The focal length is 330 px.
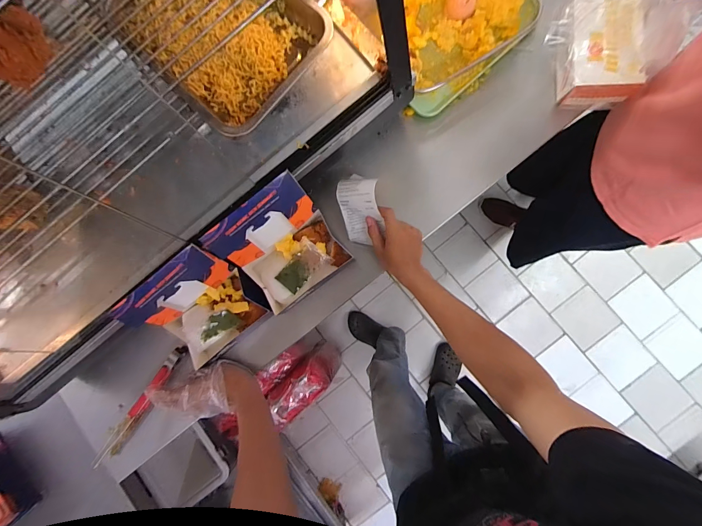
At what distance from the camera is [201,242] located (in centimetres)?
52.8

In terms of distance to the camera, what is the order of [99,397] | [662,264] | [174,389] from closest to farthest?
1. [174,389]
2. [99,397]
3. [662,264]

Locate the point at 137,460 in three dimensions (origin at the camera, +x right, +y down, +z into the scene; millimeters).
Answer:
(-452, 418, 700)

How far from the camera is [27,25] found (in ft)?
1.32

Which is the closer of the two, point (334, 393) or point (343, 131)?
point (343, 131)

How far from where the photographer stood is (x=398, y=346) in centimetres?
121.2

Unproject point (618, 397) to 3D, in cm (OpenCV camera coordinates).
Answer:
(112.9, 57.1, 140.3)

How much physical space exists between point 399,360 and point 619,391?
105.5cm

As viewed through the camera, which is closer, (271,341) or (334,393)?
(271,341)

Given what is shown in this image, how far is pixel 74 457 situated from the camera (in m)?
0.75

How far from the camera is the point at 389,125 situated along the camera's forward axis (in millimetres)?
659

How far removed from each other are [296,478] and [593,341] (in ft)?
4.63

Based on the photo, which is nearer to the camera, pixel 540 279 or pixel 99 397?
pixel 99 397

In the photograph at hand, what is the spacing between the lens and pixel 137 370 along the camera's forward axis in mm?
693

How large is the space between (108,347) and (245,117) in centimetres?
50.7

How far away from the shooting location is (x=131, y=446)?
0.69m

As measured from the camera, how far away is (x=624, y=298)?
1.42 meters

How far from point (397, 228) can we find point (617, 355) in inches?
55.72

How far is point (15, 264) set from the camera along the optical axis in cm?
57.7

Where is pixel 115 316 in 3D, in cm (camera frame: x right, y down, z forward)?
(-38.7, 8.7, 54.2)

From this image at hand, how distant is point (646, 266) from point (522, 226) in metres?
0.74

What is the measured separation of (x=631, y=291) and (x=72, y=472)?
198.1 cm

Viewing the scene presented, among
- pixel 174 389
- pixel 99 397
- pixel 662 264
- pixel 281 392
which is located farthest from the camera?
pixel 662 264
